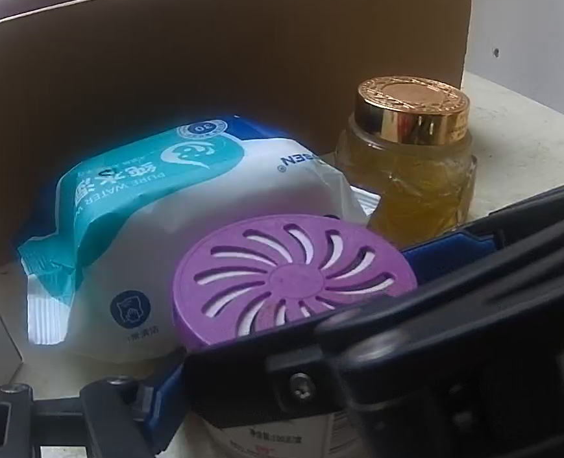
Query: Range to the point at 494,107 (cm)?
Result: 42 centimetres.
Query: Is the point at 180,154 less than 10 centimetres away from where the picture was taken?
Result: No.
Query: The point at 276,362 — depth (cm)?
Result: 10 centimetres.
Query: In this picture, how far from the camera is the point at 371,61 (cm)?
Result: 31 centimetres.
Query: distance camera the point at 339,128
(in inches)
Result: 13 inches.
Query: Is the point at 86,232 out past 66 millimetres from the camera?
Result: Yes.
